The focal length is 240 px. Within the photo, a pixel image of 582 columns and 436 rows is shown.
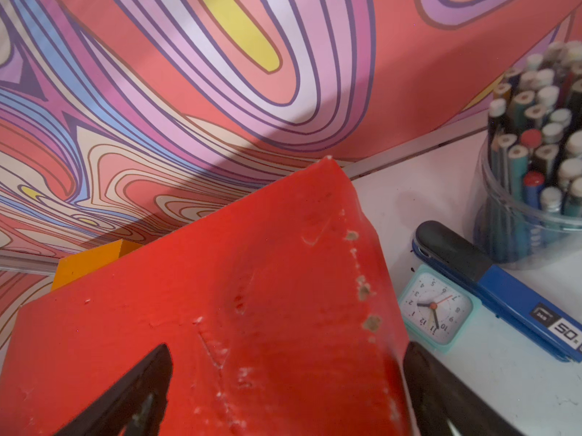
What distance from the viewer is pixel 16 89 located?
249mm

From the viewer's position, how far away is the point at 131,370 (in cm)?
7.9

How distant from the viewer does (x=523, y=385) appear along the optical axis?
0.722 ft

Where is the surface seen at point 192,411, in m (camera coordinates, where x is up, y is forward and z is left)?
(-0.093, 0.126, 0.051)

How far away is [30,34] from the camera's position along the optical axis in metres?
0.21

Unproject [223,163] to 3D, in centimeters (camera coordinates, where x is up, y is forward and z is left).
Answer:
(7.6, 36.9, 10.1)

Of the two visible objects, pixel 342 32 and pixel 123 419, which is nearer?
pixel 123 419

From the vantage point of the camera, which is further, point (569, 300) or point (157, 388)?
point (569, 300)

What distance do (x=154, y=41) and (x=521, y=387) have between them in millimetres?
442

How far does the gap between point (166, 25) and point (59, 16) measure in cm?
8.3

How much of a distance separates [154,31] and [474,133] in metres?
0.36

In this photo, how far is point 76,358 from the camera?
191mm

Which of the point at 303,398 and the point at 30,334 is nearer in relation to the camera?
the point at 303,398

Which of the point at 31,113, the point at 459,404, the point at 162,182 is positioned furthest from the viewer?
the point at 162,182

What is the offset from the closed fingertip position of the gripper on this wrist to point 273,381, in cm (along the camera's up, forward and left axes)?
(-1.8, 1.5, 0.8)

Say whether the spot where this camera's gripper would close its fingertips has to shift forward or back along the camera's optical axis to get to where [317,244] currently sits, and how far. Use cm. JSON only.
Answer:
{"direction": "forward", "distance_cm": 2.3}

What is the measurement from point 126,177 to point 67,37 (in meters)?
0.19

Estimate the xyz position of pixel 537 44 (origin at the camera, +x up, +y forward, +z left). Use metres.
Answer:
(0.164, 0.248, -0.249)

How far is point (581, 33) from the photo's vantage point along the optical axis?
239 millimetres

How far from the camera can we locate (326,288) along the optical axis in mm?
110

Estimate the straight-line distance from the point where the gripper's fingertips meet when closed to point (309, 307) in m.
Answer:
0.02

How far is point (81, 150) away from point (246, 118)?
0.23m

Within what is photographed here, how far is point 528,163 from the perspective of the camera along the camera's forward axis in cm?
12.0

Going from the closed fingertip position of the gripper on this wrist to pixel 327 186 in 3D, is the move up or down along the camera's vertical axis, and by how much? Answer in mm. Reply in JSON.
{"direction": "up", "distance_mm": 66}

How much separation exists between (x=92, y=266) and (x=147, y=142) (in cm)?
26.3

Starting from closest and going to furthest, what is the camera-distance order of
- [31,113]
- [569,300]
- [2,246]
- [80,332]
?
[80,332]
[569,300]
[31,113]
[2,246]

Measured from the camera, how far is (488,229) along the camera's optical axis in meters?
0.20
